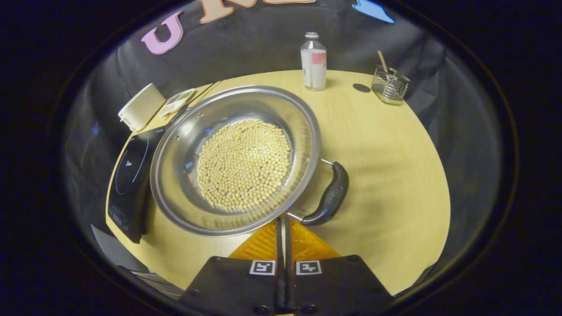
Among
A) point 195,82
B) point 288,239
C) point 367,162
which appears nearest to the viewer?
point 288,239

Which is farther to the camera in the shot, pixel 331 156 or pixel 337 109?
pixel 337 109

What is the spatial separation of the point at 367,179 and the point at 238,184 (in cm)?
20.8

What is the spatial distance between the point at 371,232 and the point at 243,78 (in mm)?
631

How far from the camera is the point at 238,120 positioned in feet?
0.897

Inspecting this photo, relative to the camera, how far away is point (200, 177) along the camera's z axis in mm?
236

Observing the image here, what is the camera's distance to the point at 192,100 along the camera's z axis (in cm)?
44.5

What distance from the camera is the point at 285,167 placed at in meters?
0.215

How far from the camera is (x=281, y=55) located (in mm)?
397

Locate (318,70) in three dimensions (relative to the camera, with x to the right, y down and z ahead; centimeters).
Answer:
(9.2, -24.9, 29.5)

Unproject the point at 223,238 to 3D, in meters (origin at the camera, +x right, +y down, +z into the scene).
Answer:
(-0.090, 0.141, 0.181)

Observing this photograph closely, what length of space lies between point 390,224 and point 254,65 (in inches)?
25.54

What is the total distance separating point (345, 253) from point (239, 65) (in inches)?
26.71

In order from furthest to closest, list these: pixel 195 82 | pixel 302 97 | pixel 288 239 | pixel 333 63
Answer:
pixel 195 82 → pixel 333 63 → pixel 302 97 → pixel 288 239

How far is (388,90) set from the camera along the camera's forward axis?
257mm

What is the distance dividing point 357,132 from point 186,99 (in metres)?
0.589

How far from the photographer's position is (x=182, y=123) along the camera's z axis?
0.786 ft

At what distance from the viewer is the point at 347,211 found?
0.598ft

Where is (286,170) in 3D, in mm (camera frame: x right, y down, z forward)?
(9, 21, 212)

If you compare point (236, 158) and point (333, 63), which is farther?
point (333, 63)

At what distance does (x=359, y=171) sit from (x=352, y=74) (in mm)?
445

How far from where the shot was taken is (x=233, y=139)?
10.14 inches

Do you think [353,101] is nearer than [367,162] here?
No
